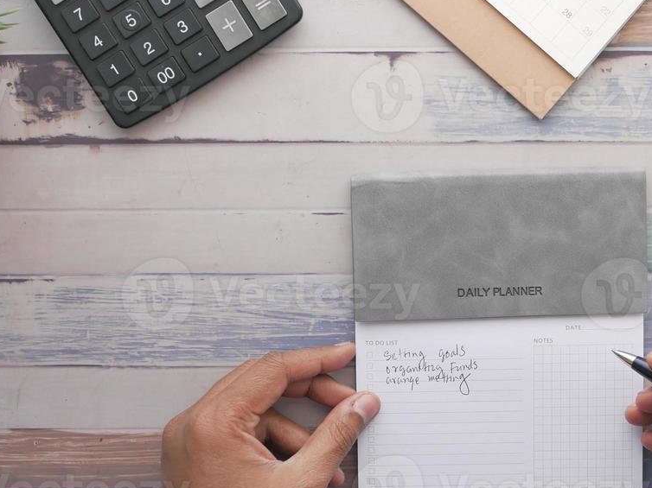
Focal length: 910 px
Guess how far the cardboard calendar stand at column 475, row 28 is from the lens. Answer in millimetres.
488 mm

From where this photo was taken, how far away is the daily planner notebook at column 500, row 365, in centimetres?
50 cm

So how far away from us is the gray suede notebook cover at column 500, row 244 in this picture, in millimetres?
489 mm

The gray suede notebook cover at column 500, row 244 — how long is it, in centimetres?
16 cm

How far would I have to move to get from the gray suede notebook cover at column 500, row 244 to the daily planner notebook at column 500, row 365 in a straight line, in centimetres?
7 cm

